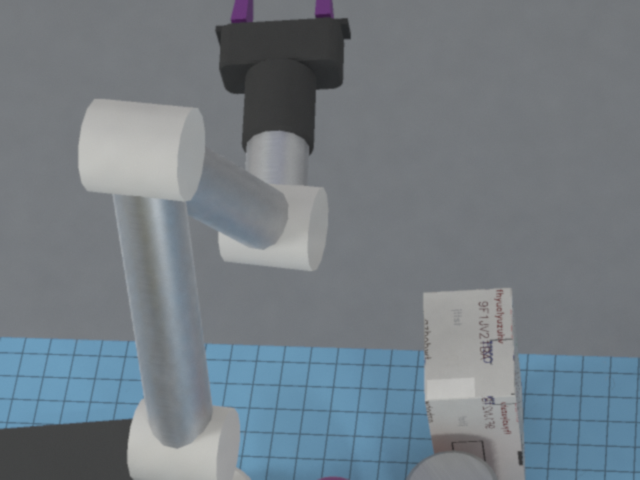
Question: please estimate depth for the box at (474,377)
Answer: 1.69 m

Question: What's the distance from my viewpoint to pixel (584,93)?
Answer: 2.99 m

Question: i need the depth for pixel (411,91)
Answer: 3.03 m

Question: Of pixel (112,187) and pixel (486,153), which is a longer way from the camera?
Answer: Pixel (486,153)

Question: Please report the distance between the lens and pixel (279,14).
Answer: 3.14 m

Question: How far into the scene is pixel (613,210), counting from the camera?
Answer: 2.88 m

